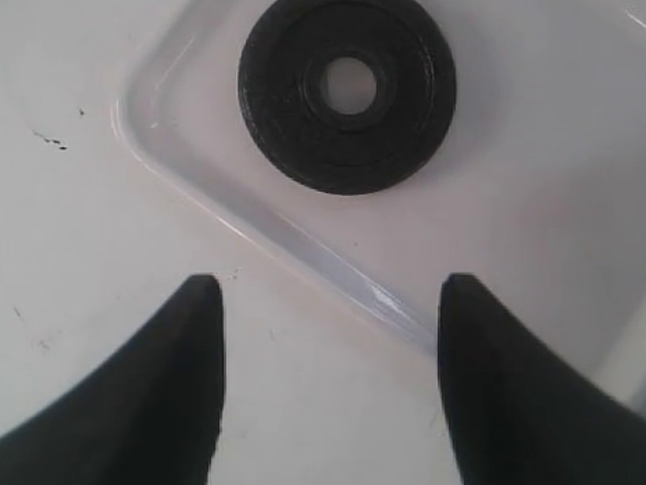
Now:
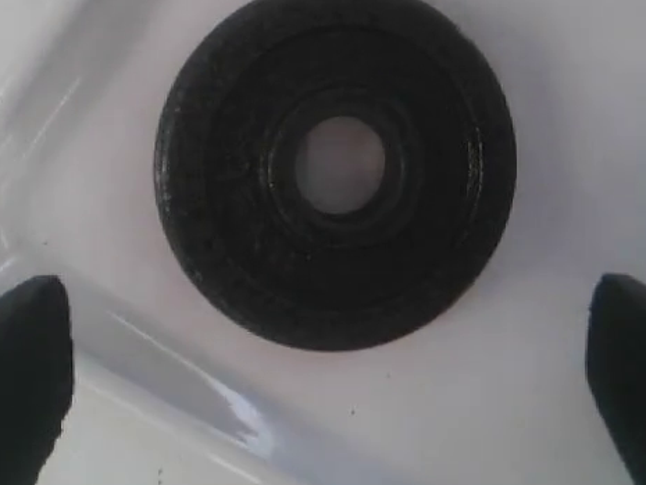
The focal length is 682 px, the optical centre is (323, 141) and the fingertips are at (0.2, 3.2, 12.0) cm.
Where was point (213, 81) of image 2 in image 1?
[272, 30]
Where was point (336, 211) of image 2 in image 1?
[347, 113]
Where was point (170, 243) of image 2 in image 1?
[245, 120]
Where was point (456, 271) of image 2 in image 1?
[419, 149]
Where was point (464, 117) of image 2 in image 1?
[423, 58]
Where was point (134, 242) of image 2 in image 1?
[224, 125]
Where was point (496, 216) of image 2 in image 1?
[443, 117]
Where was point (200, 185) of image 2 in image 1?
[263, 87]
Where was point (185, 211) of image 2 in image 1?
[254, 101]
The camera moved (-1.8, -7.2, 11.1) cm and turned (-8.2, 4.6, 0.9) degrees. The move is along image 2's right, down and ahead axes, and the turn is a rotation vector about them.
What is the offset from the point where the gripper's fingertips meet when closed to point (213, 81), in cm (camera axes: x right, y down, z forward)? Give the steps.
Match in image 1: (272, 30)
Lens distortion: small
With the camera's turn undone = (272, 30) rotated by (8.2, -4.6, -0.9) degrees = (211, -74)
Parallax in y = -74 - 81 = -155 px
Pixels from centre = -74 - 141 = -215 px
Depth = (focal length * move down - pixels from centre * move ahead) / parallax = (682 * (-7.2) - (-215) * 11.1) / (-155) = (-4910.4 - (-2386.5)) / (-155) = -2523.9 / (-155) = 16.3 cm
Right of the camera = (x - centre x) * depth / focal length = (213 - 323) * 16.3 / 682 = -2.6 cm
Down from the camera = (y - centre y) * depth / focal length = (81 - 141) * 16.3 / 682 = -1.4 cm
From the fingertips = (right, down, depth) - fingertips = (-2.6, -1.4, 16.3) - (0.2, 3.2, 12.0) = (-2.8, -4.6, 4.3) cm
Is that point where the fingertips would close? no
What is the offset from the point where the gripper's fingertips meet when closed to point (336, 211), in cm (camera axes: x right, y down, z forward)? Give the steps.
Match in image 1: (347, 113)
Lens distortion: small
With the camera's turn undone = (347, 113) rotated by (8.2, -4.6, -0.9) degrees = (291, 14)
Parallax in y = 14 - 211 = -197 px
Pixels from centre = 14 - 141 = -127 px
Depth = (focal length * move down - pixels from centre * move ahead) / parallax = (682 * (-7.2) - (-127) * 11.1) / (-197) = (-4910.4 - (-1409.7)) / (-197) = -3500.7 / (-197) = 17.8 cm
Right of the camera = (x - centre x) * depth / focal length = (336 - 323) * 17.8 / 682 = 0.3 cm
Down from the camera = (y - centre y) * depth / focal length = (211 - 141) * 17.8 / 682 = 1.8 cm
From the fingertips = (right, down, depth) - fingertips = (0.3, 1.8, 17.8) - (0.2, 3.2, 12.0) = (0.1, -1.4, 5.8) cm
Is that point where the fingertips would close? no
